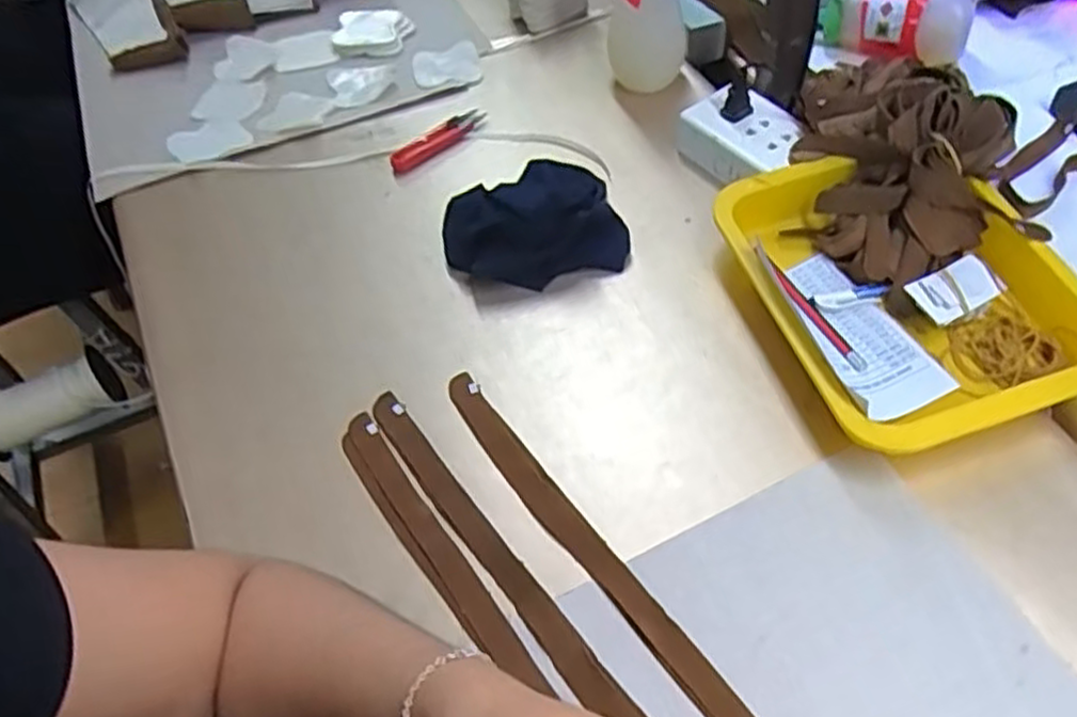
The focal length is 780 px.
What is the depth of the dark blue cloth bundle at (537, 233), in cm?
60.7
